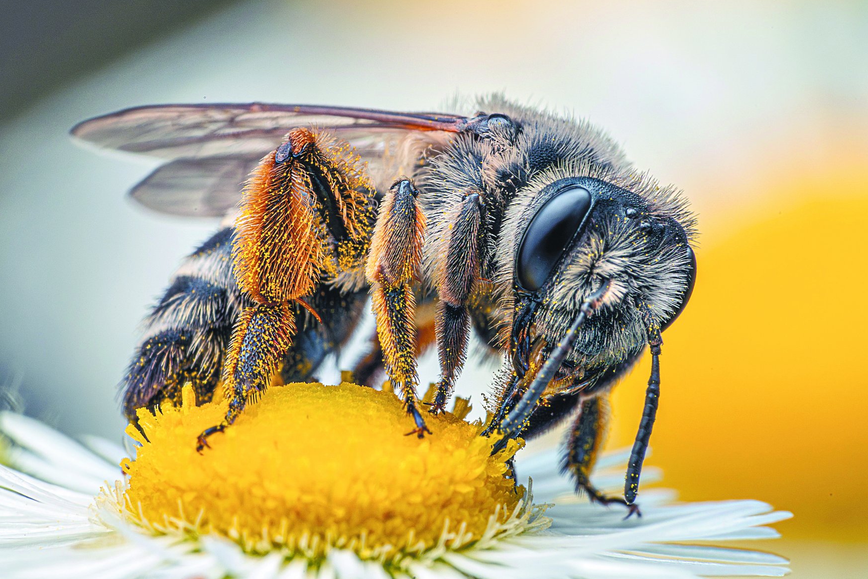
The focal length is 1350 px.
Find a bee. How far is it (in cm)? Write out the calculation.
Position in the image: (411, 255)
Endpoints: (72, 130), (689, 295)
Size in the image = √((689 - 72)² + (295 - 130)²) = 639 px
Actual size ≈ 1.2 cm
Depth = focal length × actual size / size in the image = 1350 × 1.2 / 639 = 2.5 cm
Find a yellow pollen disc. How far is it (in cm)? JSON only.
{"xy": [319, 473], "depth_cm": 2.2}
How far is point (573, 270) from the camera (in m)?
0.024
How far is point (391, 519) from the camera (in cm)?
2.2
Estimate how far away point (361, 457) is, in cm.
2.2
